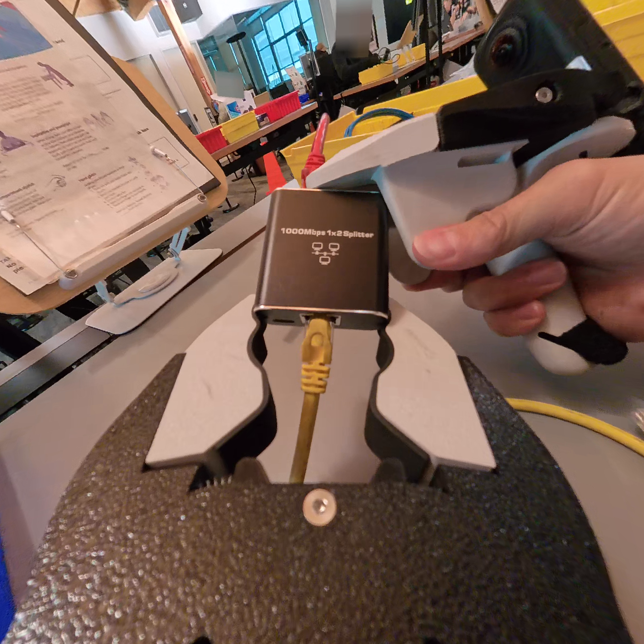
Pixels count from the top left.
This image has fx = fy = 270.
Going by depth from the camera, is the surface at (553, 128) the nearer one relative to the surface at (86, 556)?
A: No B: Yes

A

distance the surface at (394, 153) and the surface at (597, 59)
A: 19.3 cm B: 30.8 cm C: 49.2 cm D: 12.1 cm

D

Which is nearer to the camera, would you say: the surface at (281, 356) or the surface at (574, 418)?
A: the surface at (574, 418) B: the surface at (281, 356)

A

Which object has the greater depth, the surface at (597, 59) or the surface at (207, 313)?
A: the surface at (597, 59) B: the surface at (207, 313)

B

